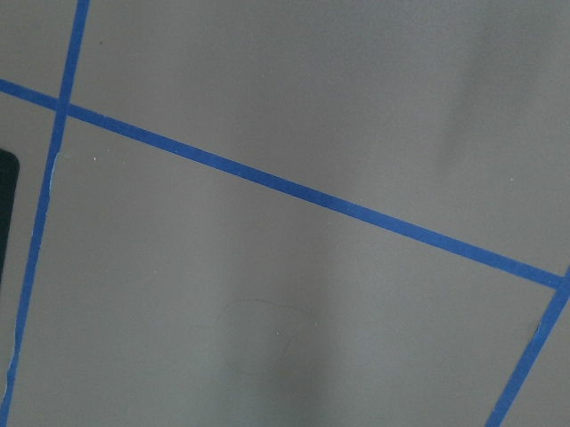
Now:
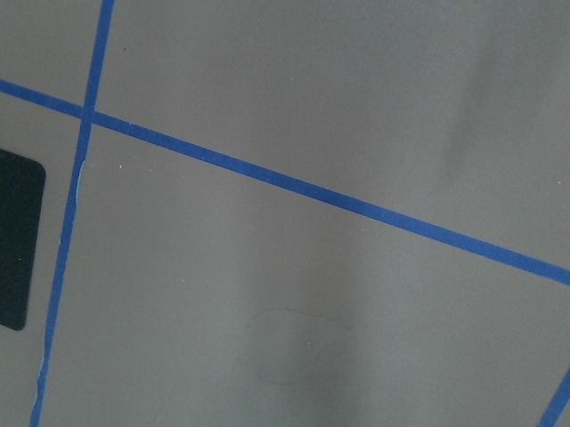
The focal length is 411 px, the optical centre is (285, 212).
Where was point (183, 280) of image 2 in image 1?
[155, 272]
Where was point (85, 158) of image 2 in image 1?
[59, 150]
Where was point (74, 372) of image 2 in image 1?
[45, 364]
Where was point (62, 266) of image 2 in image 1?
[35, 257]
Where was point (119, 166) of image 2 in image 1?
[94, 158]
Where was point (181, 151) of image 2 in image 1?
[155, 144]
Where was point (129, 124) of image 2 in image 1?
[104, 116]
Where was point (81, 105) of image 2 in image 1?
[56, 97]
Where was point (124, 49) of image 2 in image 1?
[100, 43]
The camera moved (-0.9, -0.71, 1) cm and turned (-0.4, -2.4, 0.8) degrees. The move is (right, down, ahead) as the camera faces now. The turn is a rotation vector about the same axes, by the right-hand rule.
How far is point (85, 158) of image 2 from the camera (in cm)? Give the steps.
In image 1: (59, 150)
Lens distortion: small
Corrected for the turn = (59, 150) rotated by (0.4, 2.4, -0.8) degrees = (80, 151)
Shift in y = 151 - 158 = -7 px, too small to triangulate
Depth by eye ~ 33.2 cm
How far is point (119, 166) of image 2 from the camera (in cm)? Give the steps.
In image 1: (94, 158)
Lens distortion: small
Corrected for the turn = (94, 158) rotated by (0.4, 2.4, -0.8) degrees = (114, 159)
Shift in y = 159 - 166 = -7 px, too small to triangulate
Depth by eye ~ 32.7 cm
